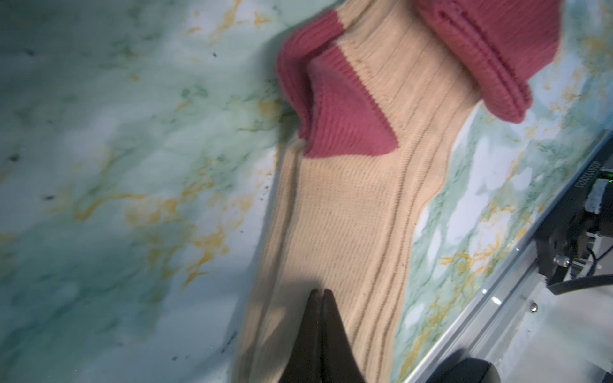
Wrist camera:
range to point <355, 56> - 8 centimetres.
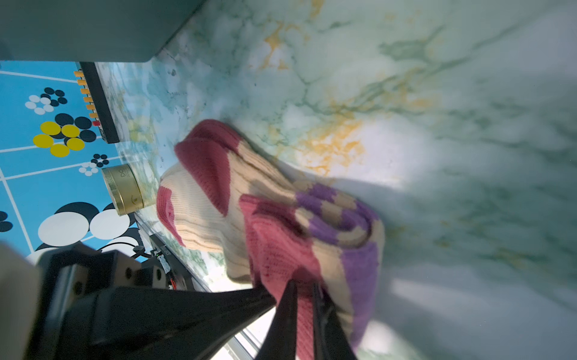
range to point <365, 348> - 10 centimetres.
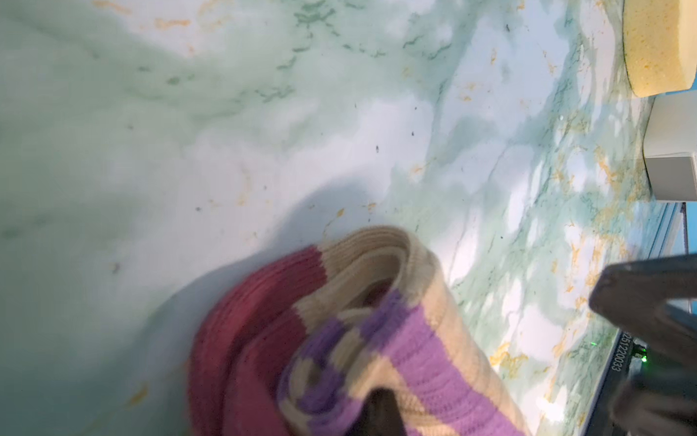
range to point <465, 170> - 14 centimetres.
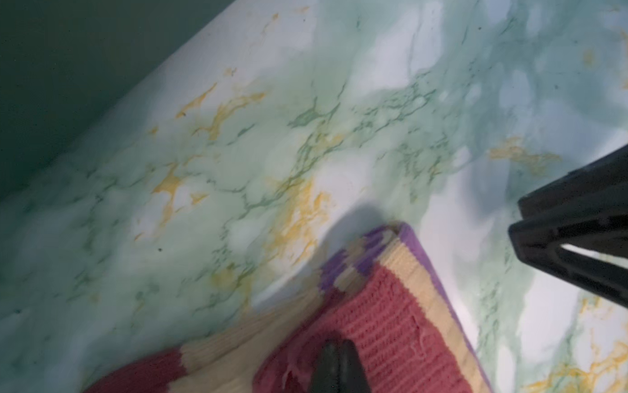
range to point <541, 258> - 10 centimetres.
